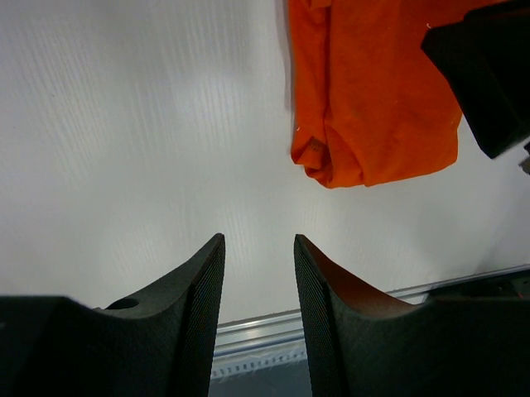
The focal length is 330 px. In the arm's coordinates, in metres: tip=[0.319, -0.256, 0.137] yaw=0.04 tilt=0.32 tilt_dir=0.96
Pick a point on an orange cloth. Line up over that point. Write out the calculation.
Orange cloth: pixel (378, 111)
Spot straight below the gripper: (227, 130)
Offset right in the image ≈ 0.105 m
Offset up in the image ≈ 0.020 m
Image right, in the arm's axes = (cos(yaw), sin(yaw)) = (cos(0.04), sin(0.04)) = (0.999, 0.040)
Image up, in the arm's axes = (-sin(yaw), cos(yaw)) = (-0.040, 0.999)
Move = offset right × image right + offset up × image up = 0.105 × (0.999, 0.040) + 0.020 × (-0.040, 0.999) = (0.104, 0.024) m
Target = tip + move = (0.319, -0.256) + (0.104, 0.024) = (0.423, -0.232) m
Distance to move = √(0.104² + 0.024²) = 0.107 m
Lined up before moving (within 0.02 m)? 0.107 ≥ 0.02, so no
